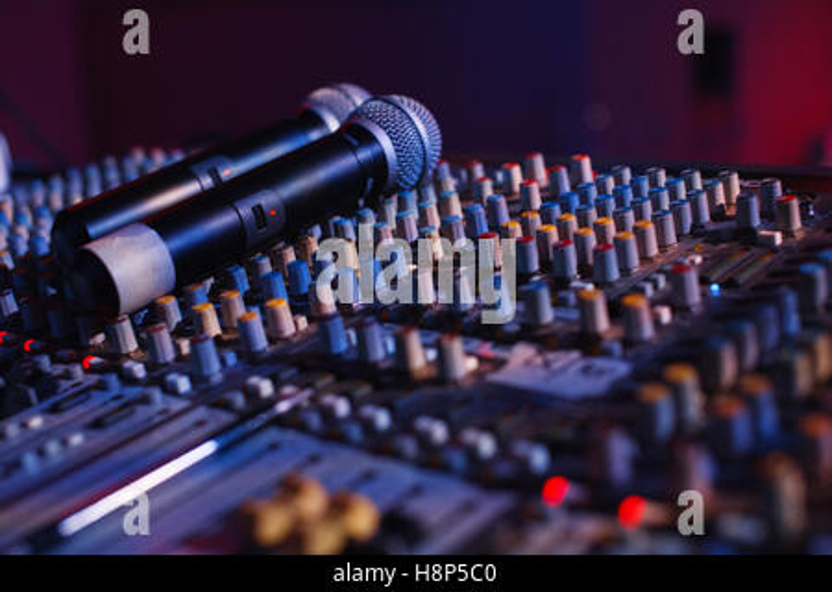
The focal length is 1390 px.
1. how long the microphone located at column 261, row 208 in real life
It's about 21.3 centimetres long.
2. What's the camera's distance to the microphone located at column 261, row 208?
Approximately 73.7 centimetres.
